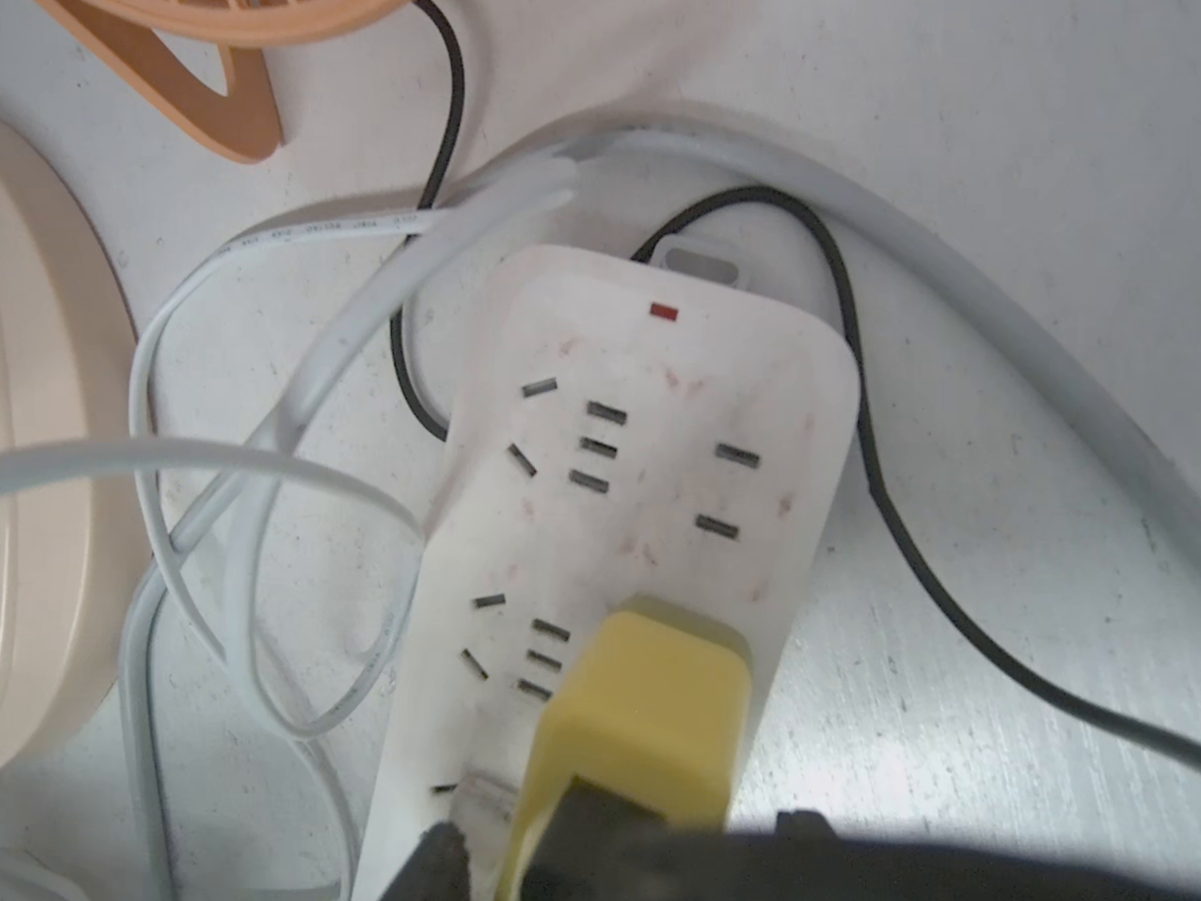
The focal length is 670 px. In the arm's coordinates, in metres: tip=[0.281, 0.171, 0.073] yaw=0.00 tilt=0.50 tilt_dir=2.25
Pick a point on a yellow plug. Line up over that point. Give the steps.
Yellow plug: at (653, 747)
Spot straight below the gripper: (573, 833)
Gap right in the image ≈ 0.011 m
Gap up in the image ≈ 0.013 m
Image right, in the arm's axes = (cos(yaw), sin(yaw)) = (cos(0.00), sin(0.00)) = (1.000, 0.000)
Image up, in the arm's axes = (-sin(yaw), cos(yaw)) = (0.000, 1.000)
Move = gap right · image right + gap up · image up = 0.011 · (1.000, 0.000) + 0.013 · (0.000, 1.000) = (0.011, 0.013) m
Target = tip + move = (0.281, 0.171) + (0.011, 0.013) = (0.292, 0.184) m
Distance to move = √(0.011² + 0.013²) = 0.017 m
Lined up to begin with (within 0.02 m)? 0.017 < 0.02, so yes
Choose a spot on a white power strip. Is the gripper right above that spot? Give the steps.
White power strip: at (653, 416)
Spot straight below the gripper: (573, 833)
Gap right in the image ≈ 0.003 m
Gap up in the image ≈ 0.053 m
Image right, in the arm's axes = (cos(yaw), sin(yaw)) = (cos(0.00), sin(0.00)) = (1.000, 0.000)
Image up, in the arm's axes = (-sin(yaw), cos(yaw)) = (0.000, 1.000)
Move = gap right · image right + gap up · image up = 0.003 · (1.000, 0.000) + 0.053 · (0.000, 1.000) = (0.003, 0.053) m
Target = tip + move = (0.281, 0.171) + (0.003, 0.053) = (0.284, 0.224) m
Distance to move = √(0.003² + 0.053²) = 0.053 m
Lined up (within 0.02 m)? 0.053 ≥ 0.02, so no
